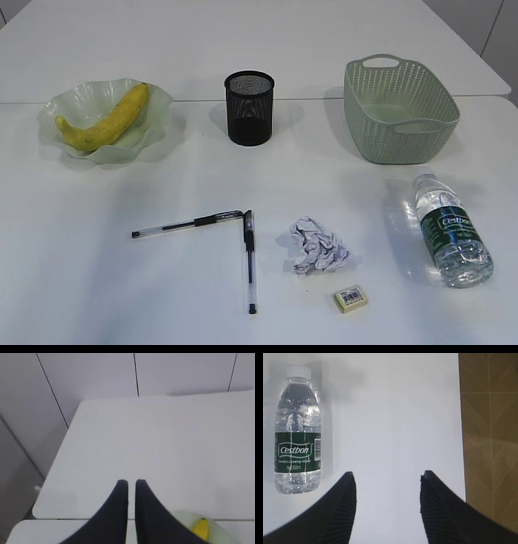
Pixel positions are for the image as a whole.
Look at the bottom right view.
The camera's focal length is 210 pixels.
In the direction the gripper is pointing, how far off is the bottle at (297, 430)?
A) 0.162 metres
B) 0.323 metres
A

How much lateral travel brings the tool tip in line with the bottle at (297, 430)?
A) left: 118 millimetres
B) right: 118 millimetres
A

